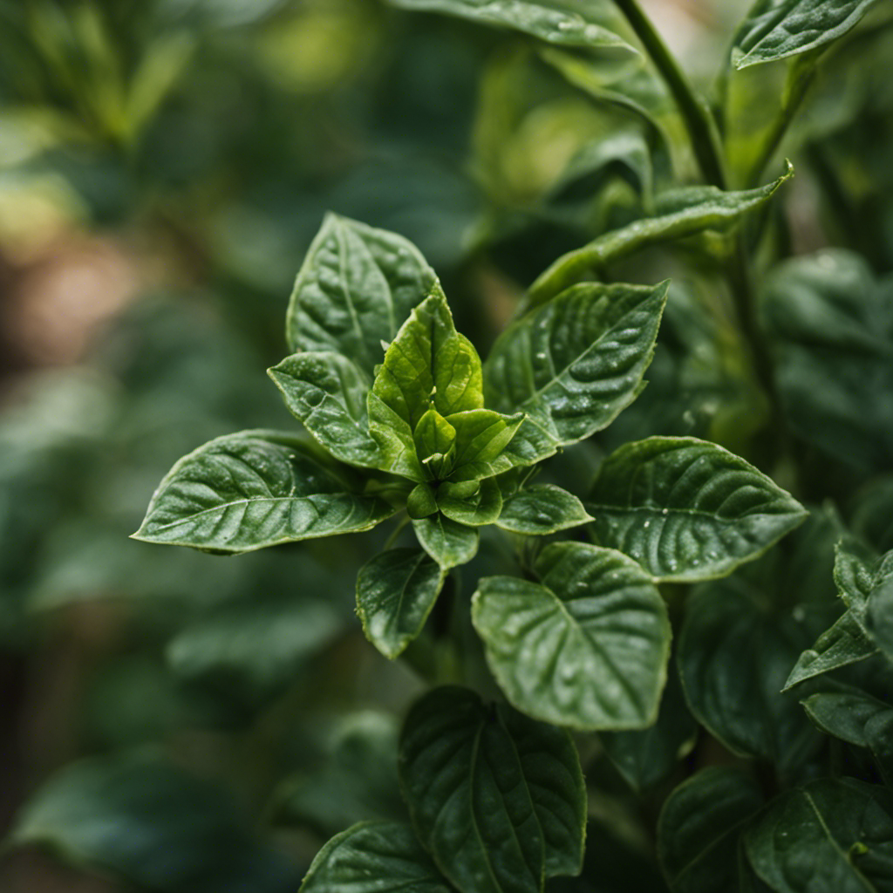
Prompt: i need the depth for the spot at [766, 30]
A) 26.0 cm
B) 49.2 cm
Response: A

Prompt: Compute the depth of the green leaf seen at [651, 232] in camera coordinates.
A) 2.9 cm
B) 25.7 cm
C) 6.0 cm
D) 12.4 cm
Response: B

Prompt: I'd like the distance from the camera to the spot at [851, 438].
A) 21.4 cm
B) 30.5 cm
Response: B

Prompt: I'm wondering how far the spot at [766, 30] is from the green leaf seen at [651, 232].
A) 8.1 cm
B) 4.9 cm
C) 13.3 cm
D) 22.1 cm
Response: B

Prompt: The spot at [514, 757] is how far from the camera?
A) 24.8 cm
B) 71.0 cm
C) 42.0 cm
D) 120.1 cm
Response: A

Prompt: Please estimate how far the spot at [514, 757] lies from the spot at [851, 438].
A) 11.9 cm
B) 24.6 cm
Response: A

